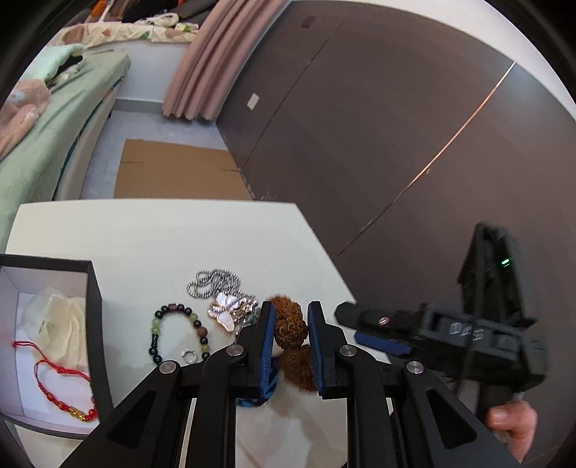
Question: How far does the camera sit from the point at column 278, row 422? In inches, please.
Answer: around 6 in

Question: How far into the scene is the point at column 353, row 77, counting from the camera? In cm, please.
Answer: around 62 cm

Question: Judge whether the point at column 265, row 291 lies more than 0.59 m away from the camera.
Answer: no

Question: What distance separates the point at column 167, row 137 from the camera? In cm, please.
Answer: around 107 cm

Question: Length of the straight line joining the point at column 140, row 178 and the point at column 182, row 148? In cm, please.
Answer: around 39 cm

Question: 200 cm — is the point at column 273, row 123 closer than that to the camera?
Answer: yes

